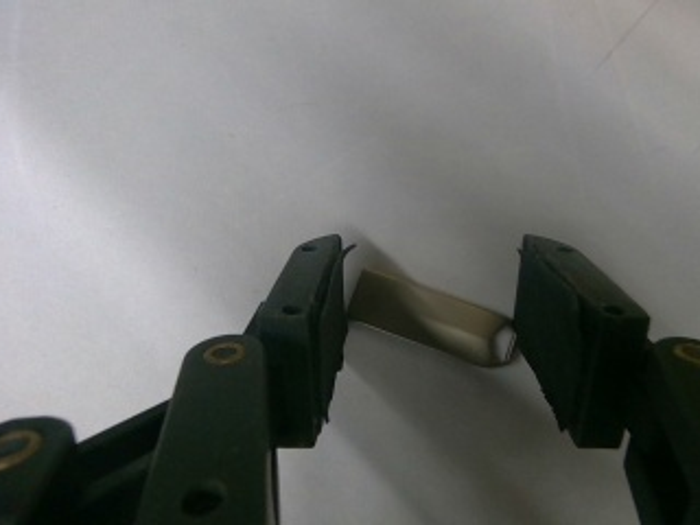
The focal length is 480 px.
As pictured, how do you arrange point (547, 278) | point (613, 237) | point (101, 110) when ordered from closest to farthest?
point (547, 278)
point (613, 237)
point (101, 110)

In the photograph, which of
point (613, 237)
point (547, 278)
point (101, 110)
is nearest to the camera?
point (547, 278)

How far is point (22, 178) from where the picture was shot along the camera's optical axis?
0.424 ft

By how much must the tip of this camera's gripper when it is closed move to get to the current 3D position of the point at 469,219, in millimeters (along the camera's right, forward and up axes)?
(10, 2, 17)

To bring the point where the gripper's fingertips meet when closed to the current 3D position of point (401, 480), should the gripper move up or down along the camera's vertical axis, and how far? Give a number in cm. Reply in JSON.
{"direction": "down", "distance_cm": 4.3}

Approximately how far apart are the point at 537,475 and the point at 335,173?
0.277ft

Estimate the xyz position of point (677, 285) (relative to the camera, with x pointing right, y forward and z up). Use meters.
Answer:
(0.076, 0.104, -0.005)

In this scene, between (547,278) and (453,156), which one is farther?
(453,156)

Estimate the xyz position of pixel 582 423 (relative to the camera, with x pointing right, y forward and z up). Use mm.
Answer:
(37, 72, -25)

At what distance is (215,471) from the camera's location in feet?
0.168

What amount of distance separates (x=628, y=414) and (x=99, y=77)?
0.472 feet

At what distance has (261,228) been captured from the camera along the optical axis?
4.69 inches

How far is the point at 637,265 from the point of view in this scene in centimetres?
10.6

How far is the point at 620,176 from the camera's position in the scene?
0.109 metres

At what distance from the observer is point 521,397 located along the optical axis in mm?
105

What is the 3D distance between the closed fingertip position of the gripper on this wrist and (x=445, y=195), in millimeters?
23

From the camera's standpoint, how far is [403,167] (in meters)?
0.117

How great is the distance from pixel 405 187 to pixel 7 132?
0.105m

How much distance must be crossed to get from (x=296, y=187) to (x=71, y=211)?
0.058 meters

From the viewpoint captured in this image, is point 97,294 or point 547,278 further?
point 97,294

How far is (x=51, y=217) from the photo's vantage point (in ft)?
0.415

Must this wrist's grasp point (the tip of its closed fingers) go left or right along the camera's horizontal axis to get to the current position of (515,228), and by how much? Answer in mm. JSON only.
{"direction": "right", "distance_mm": 21}

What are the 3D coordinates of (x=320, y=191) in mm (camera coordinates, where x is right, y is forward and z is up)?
(-7, 118, 18)

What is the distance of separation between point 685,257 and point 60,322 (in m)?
0.151

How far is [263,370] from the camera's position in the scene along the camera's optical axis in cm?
6.7

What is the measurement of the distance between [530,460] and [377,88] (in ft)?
0.316
